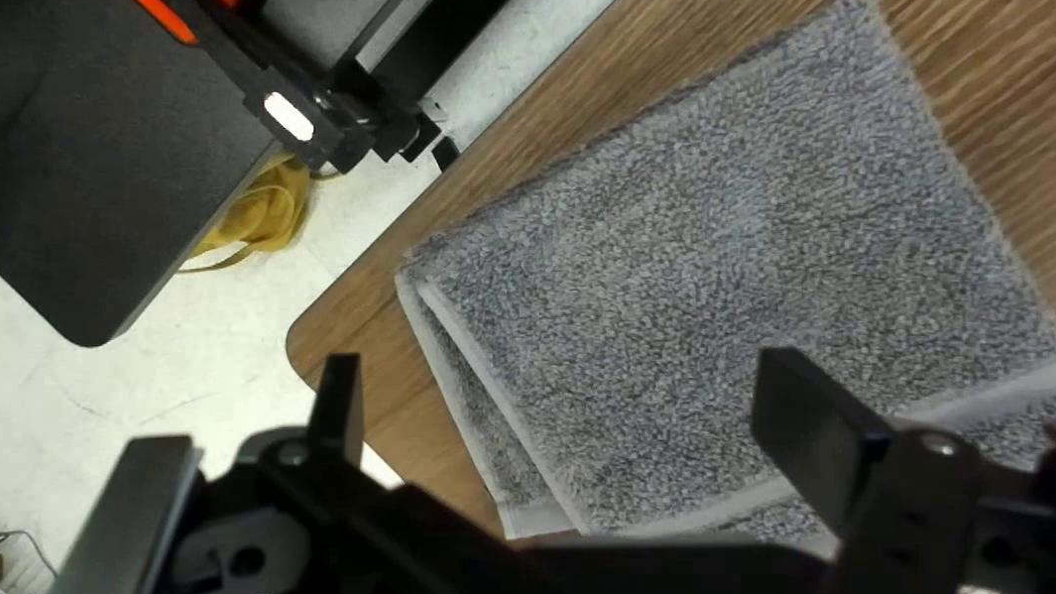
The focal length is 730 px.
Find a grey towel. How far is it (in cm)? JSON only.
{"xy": [726, 268], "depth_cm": 25.2}
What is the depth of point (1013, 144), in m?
0.234
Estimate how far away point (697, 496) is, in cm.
26.9
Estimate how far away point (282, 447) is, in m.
0.113
